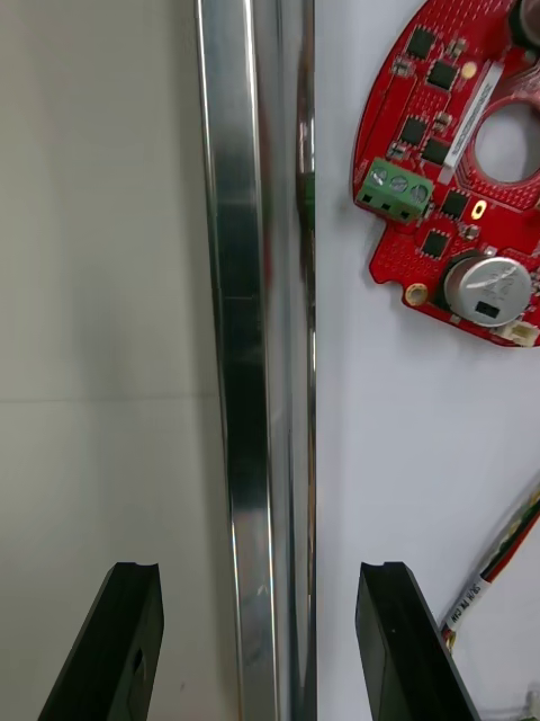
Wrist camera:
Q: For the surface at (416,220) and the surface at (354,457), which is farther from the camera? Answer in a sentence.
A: The surface at (354,457) is deeper.
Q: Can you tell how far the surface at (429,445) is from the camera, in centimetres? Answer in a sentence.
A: It's 13.7 cm away.
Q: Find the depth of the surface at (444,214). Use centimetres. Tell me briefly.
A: Approximately 11.2 cm.
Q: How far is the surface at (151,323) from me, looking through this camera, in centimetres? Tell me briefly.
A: 12.8 cm from the camera.
